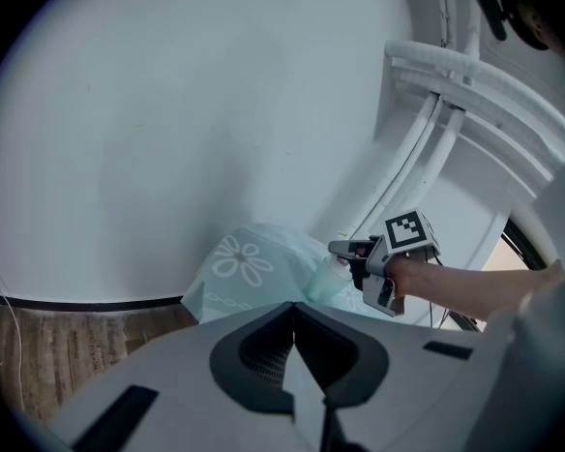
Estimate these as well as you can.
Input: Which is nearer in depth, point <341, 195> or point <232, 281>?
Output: point <232, 281>
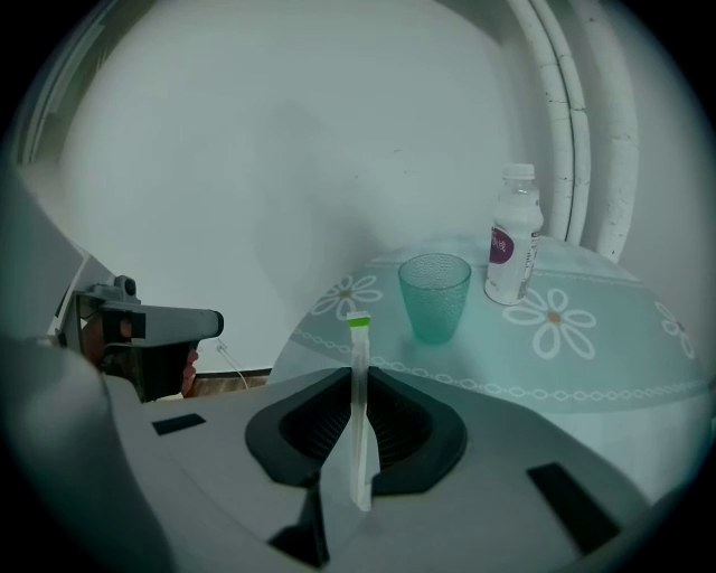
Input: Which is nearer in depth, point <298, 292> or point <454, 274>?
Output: point <454, 274>
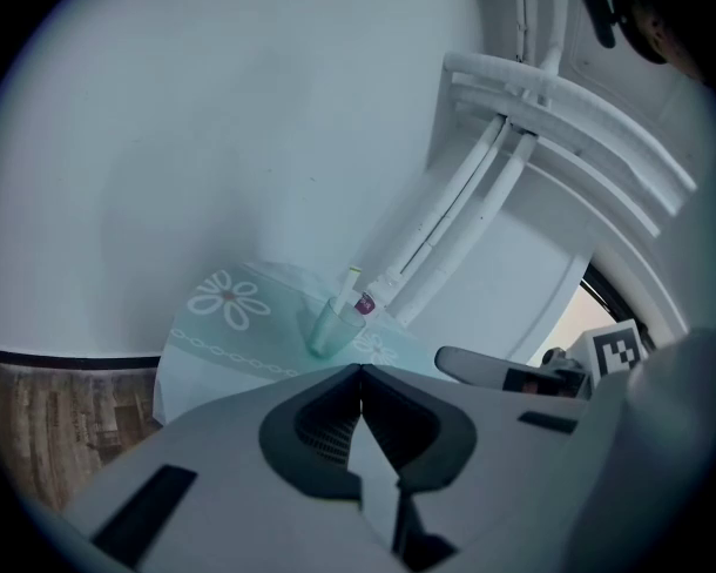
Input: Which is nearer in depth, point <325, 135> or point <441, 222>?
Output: point <325, 135>
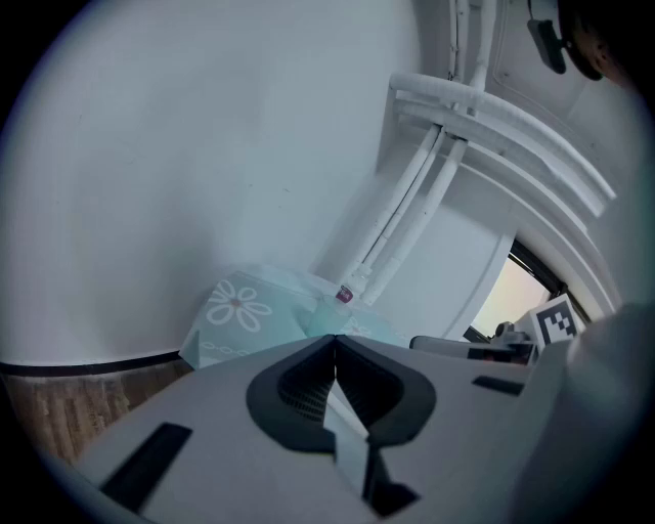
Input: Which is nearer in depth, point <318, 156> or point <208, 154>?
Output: point <208, 154>
